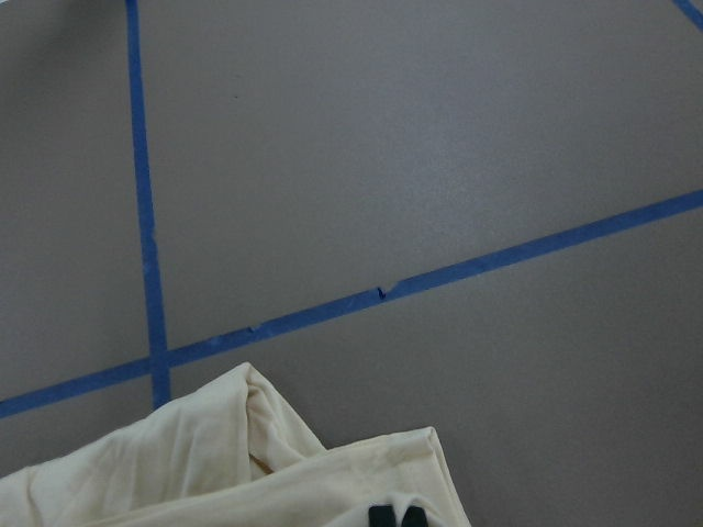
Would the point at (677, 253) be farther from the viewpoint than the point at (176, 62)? No.
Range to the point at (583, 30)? 35.9 cm.
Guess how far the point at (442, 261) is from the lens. 28.6 cm.
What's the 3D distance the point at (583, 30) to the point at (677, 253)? 18.3 cm.
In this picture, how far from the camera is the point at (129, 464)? 23.8 cm.
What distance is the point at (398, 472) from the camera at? 22.9 cm.
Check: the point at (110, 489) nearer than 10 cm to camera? No.
